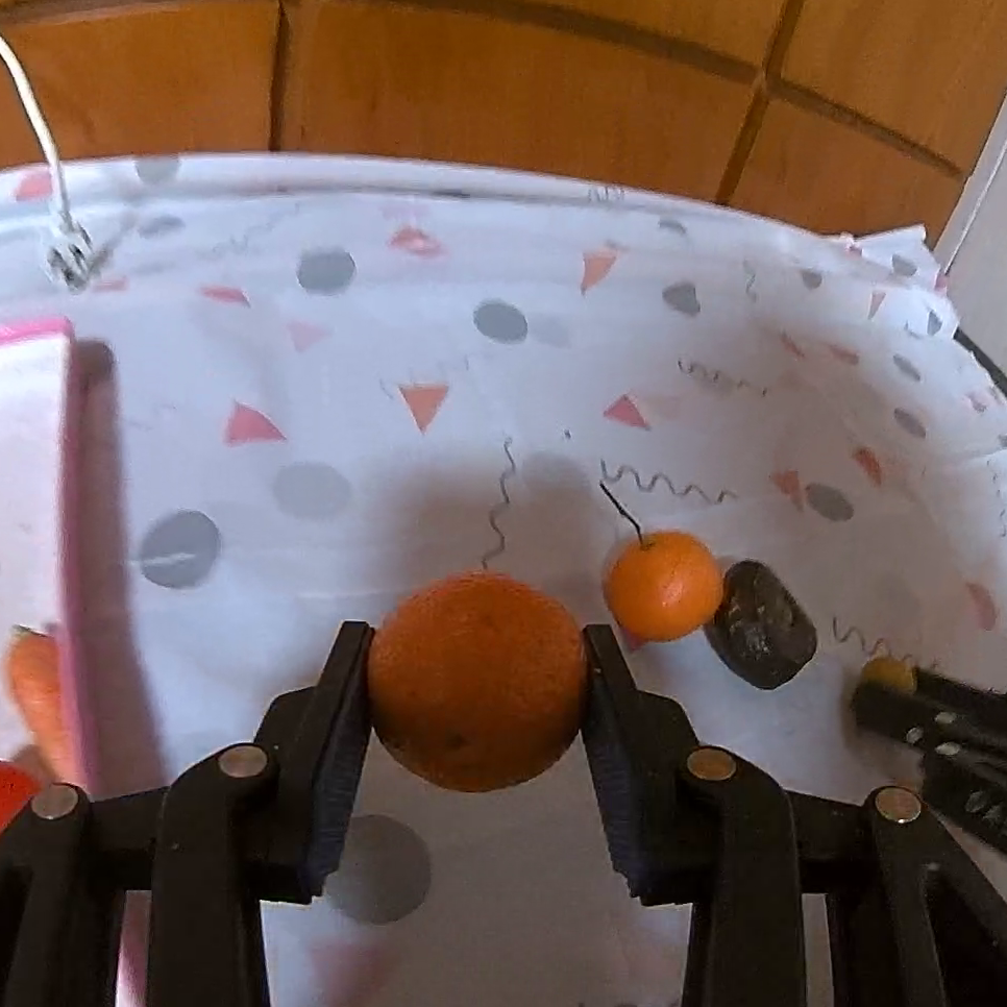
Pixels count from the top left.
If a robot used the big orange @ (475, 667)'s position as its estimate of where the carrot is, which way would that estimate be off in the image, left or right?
right

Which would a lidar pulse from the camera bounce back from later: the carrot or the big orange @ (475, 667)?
the carrot

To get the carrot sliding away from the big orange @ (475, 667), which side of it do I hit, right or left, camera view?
right

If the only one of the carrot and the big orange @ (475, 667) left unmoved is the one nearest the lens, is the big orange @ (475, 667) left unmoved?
yes

